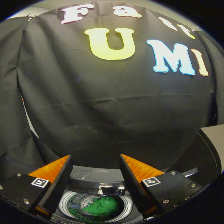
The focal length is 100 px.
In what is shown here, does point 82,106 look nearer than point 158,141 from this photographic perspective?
Yes

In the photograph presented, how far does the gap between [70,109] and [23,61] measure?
0.51 metres

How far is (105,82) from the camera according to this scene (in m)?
0.59

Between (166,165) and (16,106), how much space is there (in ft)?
4.78

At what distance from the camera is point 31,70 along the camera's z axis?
42.5 centimetres

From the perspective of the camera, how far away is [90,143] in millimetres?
707

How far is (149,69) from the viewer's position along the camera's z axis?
58.2 cm

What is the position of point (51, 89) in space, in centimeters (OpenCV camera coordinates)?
(-36.2, -16.2, 52.9)

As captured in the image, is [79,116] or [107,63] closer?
[107,63]

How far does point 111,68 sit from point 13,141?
2.643 feet

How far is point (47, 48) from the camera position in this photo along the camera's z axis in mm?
417

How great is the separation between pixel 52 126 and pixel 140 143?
2.217ft

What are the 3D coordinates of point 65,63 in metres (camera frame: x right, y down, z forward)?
(-0.265, -0.342, 0.496)

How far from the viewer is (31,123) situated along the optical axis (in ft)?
1.76

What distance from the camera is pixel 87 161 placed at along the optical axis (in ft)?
2.49

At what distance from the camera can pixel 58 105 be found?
57.8 cm

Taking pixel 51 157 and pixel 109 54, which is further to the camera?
pixel 51 157

